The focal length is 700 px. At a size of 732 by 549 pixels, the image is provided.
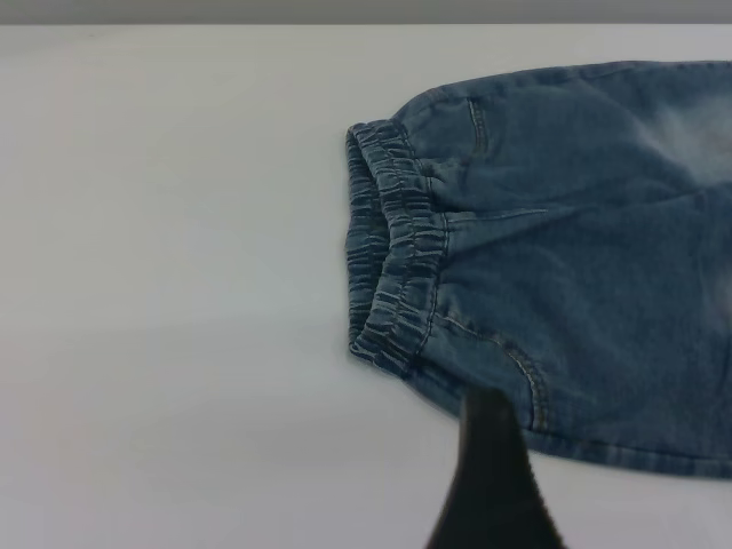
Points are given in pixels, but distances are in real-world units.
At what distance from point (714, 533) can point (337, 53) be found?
52.1 cm

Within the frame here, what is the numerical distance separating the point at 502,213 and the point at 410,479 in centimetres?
22.3

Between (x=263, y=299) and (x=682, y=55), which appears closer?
(x=263, y=299)

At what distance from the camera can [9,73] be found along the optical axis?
0.65 metres

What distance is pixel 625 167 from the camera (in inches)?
22.07

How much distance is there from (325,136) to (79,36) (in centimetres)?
27.5

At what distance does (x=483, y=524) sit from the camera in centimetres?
8.4

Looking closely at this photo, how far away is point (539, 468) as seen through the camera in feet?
1.48

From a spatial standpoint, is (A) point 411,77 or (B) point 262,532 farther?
(A) point 411,77

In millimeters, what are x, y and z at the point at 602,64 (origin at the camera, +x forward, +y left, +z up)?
(649, -210, 201)

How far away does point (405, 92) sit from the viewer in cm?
66.4

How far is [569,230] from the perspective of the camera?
53.9 centimetres

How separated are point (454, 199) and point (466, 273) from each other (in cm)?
7.2

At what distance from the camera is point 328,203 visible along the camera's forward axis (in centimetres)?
57.7

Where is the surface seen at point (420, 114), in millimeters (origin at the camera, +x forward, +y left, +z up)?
(627, -42, 150)

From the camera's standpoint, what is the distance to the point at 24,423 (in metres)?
0.45

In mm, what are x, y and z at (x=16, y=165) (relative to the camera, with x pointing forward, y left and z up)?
(583, 294, 97)

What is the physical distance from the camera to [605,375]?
1.548ft

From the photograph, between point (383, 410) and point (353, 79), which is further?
point (353, 79)

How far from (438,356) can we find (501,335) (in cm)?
4.9

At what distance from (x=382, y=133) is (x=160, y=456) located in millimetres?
329
